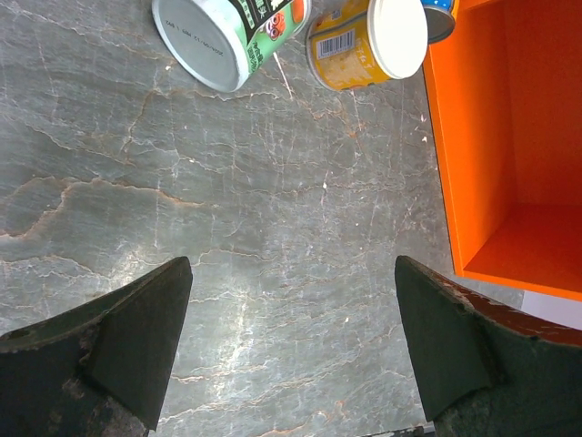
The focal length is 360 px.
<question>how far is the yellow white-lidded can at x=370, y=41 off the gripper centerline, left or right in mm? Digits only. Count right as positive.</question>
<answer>+55</answer>
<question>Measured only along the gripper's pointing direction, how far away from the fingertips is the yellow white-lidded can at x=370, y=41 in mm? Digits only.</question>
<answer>171</answer>
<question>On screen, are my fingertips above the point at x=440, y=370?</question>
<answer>yes</answer>
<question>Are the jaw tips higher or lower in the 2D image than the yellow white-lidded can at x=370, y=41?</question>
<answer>lower</answer>
